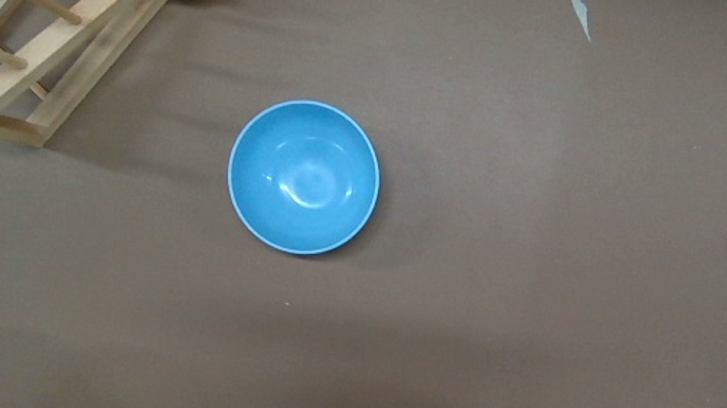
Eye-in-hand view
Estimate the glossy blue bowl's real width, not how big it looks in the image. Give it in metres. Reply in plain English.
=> 0.136 m, roughly.
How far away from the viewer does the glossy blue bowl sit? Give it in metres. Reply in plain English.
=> Close to 0.534 m.
